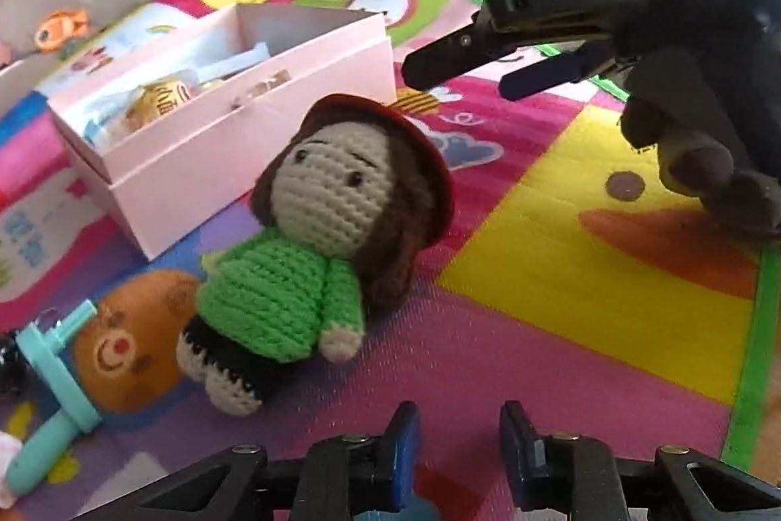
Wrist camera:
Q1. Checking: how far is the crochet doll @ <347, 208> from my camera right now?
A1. ~172 mm

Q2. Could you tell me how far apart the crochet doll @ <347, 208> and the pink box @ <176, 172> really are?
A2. ~121 mm

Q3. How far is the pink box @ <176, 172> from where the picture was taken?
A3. ~222 mm

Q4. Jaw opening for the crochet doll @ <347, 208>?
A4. ~61 mm

